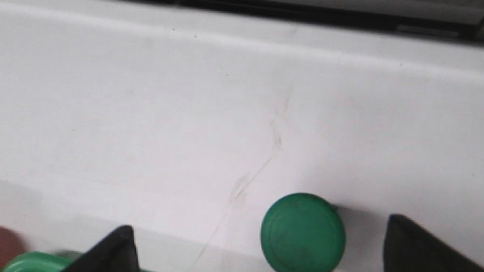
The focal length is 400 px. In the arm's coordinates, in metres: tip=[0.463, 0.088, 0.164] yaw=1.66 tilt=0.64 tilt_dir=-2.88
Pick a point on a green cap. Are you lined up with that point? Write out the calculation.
Green cap: pixel (304, 236)
Spot straight below the gripper: (284, 251)
Gap right in the image ~ 0.009 m
Gap up in the image ~ 0.005 m
Image right, in the arm's axes = (cos(yaw), sin(yaw)) = (cos(1.66), sin(1.66)) = (-0.089, 0.996)
Image up, in the arm's axes = (-sin(yaw), cos(yaw)) = (-0.996, -0.089)
Move = gap right * image right + gap up * image up = 0.009 * (-0.089, 0.996) + 0.005 * (-0.996, -0.089) = (-0.006, 0.009) m
New position = tip + move = (0.463, 0.088) + (-0.006, 0.009) = (0.457, 0.097) m
Distance to move = sqrt((-0.006)**2 + 0.009**2) = 0.011 m
Lined up (within 0.02 m)? 0.011 < 0.02, so yes
